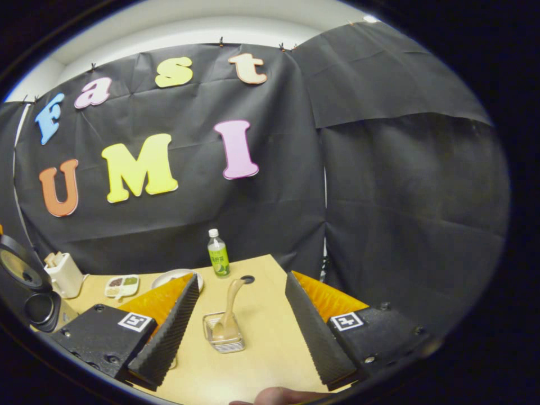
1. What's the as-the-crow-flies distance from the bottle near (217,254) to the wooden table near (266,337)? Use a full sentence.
A straight line from the bottle near (217,254) to the wooden table near (266,337) would be 35.2 cm long.
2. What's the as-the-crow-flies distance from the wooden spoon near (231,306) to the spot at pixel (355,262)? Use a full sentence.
A straight line from the wooden spoon near (231,306) to the spot at pixel (355,262) would be 73.1 cm long.
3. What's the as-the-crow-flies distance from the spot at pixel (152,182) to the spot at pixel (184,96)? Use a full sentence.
A straight line from the spot at pixel (152,182) to the spot at pixel (184,96) would be 51.1 cm long.
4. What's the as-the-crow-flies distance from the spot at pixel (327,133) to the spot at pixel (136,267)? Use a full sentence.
A straight line from the spot at pixel (327,133) to the spot at pixel (136,267) would be 124.4 cm long.
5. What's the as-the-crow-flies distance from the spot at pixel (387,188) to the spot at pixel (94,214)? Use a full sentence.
A straight line from the spot at pixel (387,188) to the spot at pixel (94,214) would be 130.4 cm long.
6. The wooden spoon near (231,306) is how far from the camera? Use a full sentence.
The wooden spoon near (231,306) appears at a camera distance of 32.5 cm.
